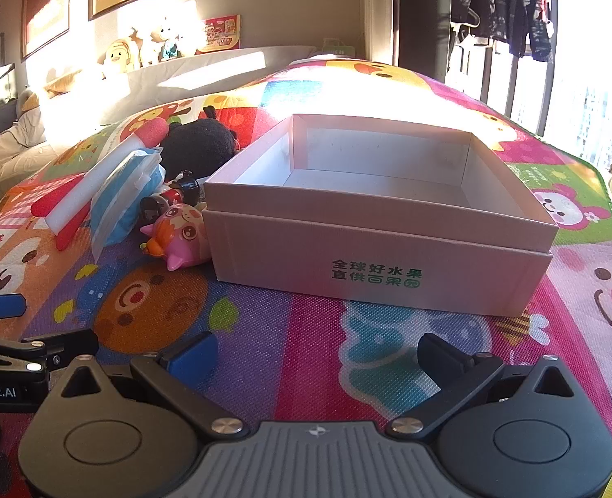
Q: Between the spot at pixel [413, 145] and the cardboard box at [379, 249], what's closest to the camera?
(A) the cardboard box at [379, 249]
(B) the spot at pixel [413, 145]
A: (A)
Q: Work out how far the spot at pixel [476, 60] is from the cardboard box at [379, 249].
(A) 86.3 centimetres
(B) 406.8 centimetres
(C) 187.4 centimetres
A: (B)
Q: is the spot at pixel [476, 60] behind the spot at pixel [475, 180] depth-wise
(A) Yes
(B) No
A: (A)
